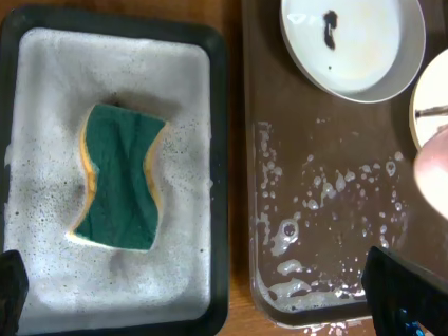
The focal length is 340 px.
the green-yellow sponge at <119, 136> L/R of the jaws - Left.
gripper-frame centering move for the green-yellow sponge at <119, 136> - 3 in left, 2 in down.
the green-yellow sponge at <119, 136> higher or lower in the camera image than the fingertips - Higher.
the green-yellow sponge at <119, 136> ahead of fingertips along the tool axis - 7 in.
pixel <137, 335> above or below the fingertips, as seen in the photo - Below.
